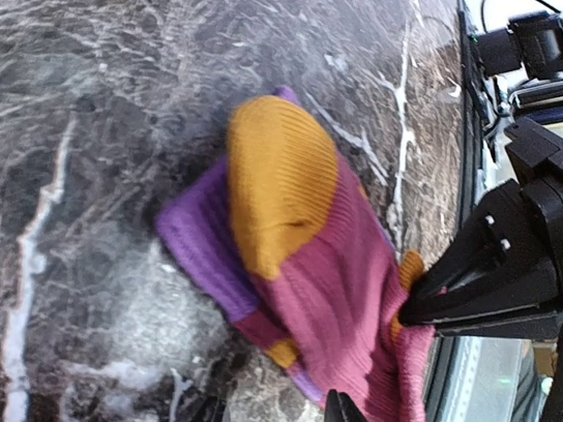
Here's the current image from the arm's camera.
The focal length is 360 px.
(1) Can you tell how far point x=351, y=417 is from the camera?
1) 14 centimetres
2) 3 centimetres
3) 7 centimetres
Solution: 3
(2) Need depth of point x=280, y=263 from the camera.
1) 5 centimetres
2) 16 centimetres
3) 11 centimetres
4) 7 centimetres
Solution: 3
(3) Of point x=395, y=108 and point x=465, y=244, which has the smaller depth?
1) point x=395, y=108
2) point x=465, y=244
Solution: 2
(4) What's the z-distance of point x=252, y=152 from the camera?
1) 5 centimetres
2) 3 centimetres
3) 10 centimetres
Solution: 3
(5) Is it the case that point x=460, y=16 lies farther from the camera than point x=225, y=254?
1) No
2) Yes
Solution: 2
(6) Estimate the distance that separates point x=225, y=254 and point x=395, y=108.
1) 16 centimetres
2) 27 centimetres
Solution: 1
